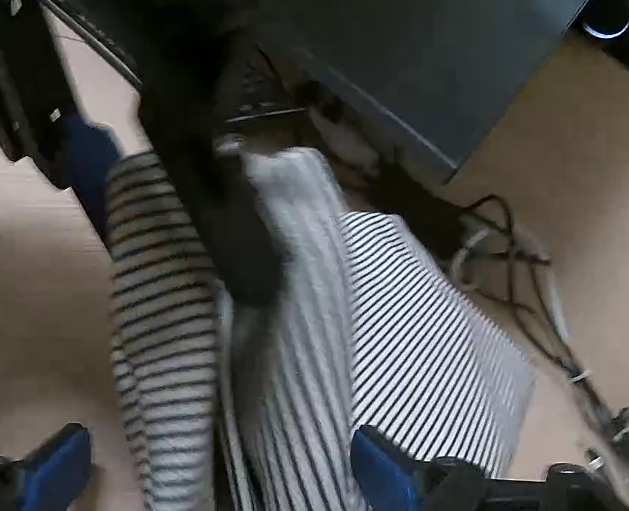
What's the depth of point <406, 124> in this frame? Looks like 15.7 in.
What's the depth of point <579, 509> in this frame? Looks like 3.1 in.
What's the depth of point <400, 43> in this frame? Looks like 16.0 in.
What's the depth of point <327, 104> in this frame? Looks like 23.1 in.
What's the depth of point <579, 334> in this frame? Looks like 20.0 in.
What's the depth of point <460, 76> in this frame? Looks like 14.9 in.
